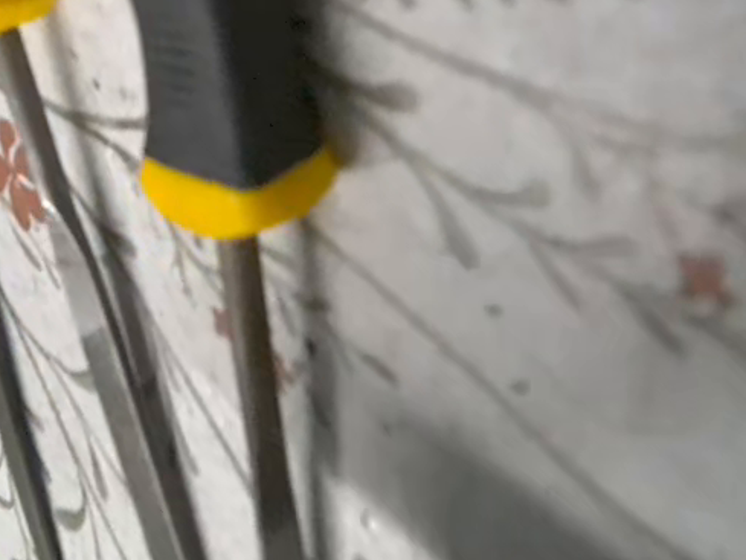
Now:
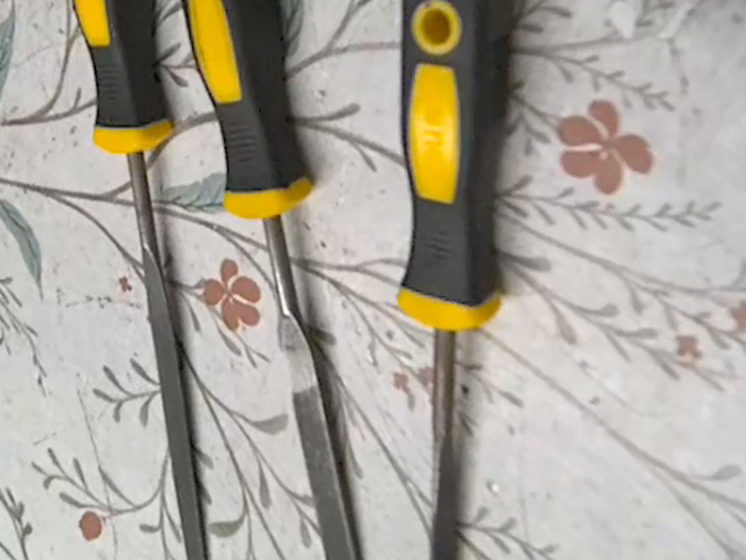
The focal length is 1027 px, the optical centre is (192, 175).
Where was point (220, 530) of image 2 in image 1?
[66, 520]
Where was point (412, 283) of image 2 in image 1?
[157, 145]
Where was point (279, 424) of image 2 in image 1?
[89, 381]
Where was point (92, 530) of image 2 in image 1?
out of view
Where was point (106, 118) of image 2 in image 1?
out of view
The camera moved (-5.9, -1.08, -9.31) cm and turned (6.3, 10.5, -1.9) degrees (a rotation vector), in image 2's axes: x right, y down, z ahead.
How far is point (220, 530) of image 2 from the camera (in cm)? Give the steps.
In image 1: (66, 520)
Lens distortion: small, but non-square pixels can throw off triangulation
Depth: about 24.7 cm
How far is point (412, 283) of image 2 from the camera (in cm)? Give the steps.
In image 1: (157, 145)
Lens distortion: small, but non-square pixels can throw off triangulation
Depth: about 18.1 cm
